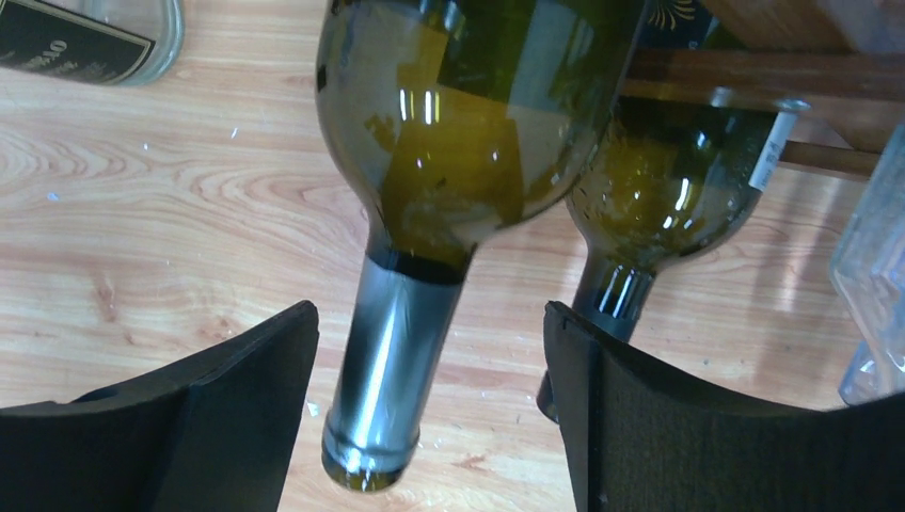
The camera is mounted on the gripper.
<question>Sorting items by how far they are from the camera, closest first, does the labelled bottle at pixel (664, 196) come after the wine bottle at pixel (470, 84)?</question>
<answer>Yes.</answer>
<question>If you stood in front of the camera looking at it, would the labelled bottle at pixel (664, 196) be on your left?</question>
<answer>Yes.</answer>
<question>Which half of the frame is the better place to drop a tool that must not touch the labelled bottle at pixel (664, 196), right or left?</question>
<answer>Left.</answer>
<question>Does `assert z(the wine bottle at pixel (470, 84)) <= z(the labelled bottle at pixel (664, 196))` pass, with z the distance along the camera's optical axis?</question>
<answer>Yes.</answer>
